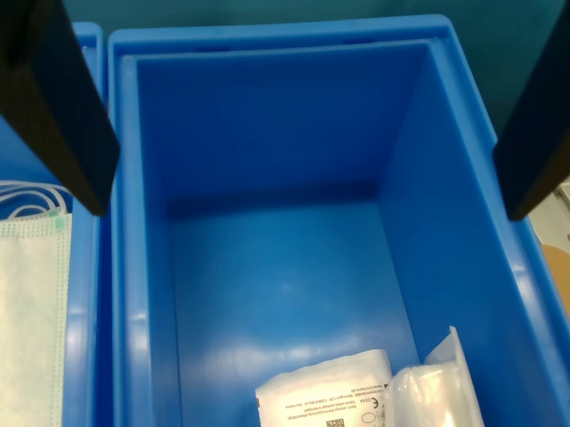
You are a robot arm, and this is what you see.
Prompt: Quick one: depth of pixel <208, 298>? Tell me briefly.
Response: Pixel <208, 298> sits 306 millimetres from the camera.

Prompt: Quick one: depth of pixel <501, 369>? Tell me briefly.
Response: Pixel <501, 369> sits 213 millimetres from the camera.

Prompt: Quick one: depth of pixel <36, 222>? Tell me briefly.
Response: Pixel <36, 222> sits 312 millimetres from the camera.

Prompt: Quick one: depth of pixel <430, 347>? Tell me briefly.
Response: Pixel <430, 347> sits 282 millimetres from the camera.

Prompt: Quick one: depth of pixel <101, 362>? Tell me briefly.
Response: Pixel <101, 362> sits 177 millimetres from the camera.

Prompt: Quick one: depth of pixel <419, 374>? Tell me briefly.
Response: Pixel <419, 374> sits 232 millimetres from the camera.

